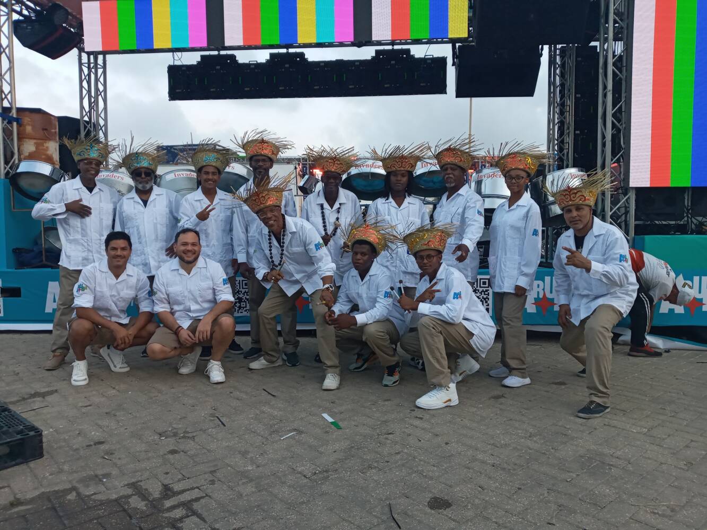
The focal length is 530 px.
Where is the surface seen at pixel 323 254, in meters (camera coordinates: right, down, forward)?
(-0.25, -0.09, 4.46)

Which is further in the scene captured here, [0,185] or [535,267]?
[0,185]

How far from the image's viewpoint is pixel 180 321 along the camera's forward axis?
4531 mm

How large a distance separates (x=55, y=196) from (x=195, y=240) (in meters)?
1.53

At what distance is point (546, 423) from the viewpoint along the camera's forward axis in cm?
342

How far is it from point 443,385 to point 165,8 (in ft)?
26.7

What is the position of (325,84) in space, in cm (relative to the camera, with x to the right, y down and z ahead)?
(-59, -388, 1129)

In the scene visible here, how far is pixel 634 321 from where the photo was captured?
5402 millimetres

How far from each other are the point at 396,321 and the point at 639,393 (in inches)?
76.9

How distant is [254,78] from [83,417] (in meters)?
9.18

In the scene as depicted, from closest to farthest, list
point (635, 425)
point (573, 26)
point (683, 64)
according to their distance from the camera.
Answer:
point (635, 425)
point (683, 64)
point (573, 26)

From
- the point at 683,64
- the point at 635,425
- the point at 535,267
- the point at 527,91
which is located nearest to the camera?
the point at 635,425

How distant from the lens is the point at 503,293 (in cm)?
451

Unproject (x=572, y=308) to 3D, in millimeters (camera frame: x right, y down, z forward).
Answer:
(1678, 335, 4035)

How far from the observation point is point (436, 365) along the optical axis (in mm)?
3805

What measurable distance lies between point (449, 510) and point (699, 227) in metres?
6.84

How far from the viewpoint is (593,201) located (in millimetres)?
3908

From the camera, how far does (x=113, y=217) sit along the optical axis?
5.15m

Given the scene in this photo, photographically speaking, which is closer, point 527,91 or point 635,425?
point 635,425

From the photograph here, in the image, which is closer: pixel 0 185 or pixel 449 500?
pixel 449 500

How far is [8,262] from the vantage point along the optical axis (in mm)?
6660

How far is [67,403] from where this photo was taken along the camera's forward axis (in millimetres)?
3875

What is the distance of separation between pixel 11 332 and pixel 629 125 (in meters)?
7.87
